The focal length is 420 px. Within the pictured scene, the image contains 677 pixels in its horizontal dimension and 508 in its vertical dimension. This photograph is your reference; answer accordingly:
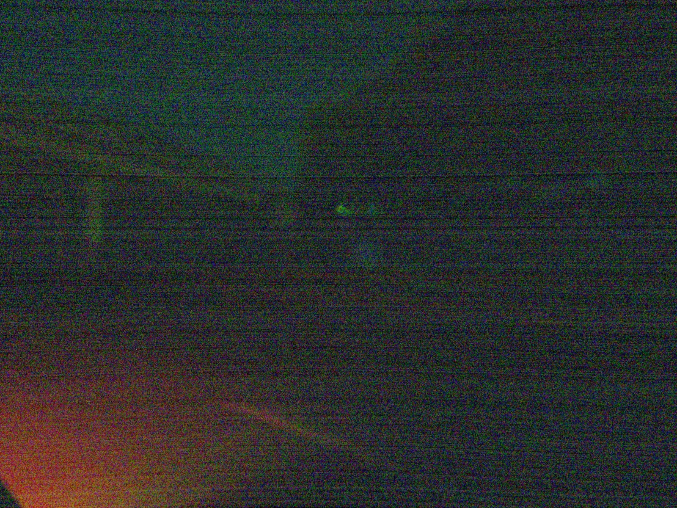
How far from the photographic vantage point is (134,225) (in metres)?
48.3

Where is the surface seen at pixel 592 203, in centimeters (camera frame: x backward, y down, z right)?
(-3239, -358, 1849)

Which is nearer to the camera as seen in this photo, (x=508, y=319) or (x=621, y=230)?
(x=508, y=319)

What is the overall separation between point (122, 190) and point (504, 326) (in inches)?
1022

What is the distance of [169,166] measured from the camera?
2405cm

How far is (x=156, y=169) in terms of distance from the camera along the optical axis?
24076mm

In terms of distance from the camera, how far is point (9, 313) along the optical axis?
444 inches

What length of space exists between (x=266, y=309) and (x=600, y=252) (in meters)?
20.8

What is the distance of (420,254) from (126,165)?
2078 centimetres

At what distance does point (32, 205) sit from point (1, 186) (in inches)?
263

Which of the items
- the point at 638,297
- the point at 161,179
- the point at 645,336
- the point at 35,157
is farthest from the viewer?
the point at 161,179

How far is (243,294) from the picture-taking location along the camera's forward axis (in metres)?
11.1

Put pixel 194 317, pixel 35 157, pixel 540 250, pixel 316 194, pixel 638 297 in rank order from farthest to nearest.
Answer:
pixel 316 194 → pixel 540 250 → pixel 35 157 → pixel 194 317 → pixel 638 297

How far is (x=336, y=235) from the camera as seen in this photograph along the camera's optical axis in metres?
43.2

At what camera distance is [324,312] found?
10.3 metres

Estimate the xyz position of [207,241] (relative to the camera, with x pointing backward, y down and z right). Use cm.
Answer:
(-5785, -169, -1830)

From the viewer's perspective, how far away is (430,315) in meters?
8.28

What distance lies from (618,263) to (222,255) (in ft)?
132

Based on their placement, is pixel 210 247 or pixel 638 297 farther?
pixel 210 247

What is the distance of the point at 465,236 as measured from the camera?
28574 mm

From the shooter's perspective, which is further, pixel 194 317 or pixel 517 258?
pixel 517 258

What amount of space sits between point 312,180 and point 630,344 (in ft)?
103

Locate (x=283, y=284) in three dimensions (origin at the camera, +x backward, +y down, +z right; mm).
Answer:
(-11702, 836, -1541)
